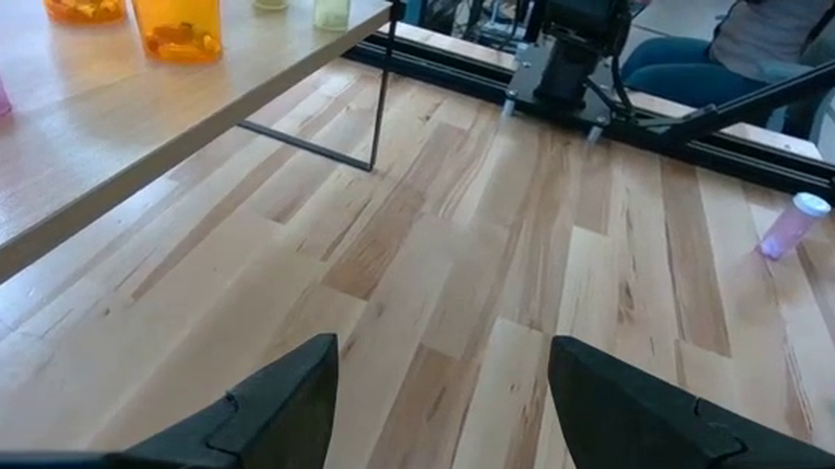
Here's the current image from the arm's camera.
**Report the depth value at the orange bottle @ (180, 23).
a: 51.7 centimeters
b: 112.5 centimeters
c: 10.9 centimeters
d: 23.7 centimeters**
d

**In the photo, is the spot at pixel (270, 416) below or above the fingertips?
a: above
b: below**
b

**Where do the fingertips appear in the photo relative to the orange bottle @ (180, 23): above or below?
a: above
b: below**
b

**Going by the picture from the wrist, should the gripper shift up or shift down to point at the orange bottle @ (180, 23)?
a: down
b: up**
b

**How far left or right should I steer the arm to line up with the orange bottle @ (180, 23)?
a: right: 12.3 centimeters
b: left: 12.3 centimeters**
b

